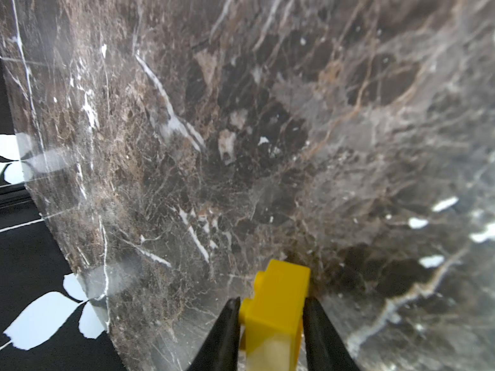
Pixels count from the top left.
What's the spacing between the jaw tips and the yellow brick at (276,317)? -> 1.6 centimeters
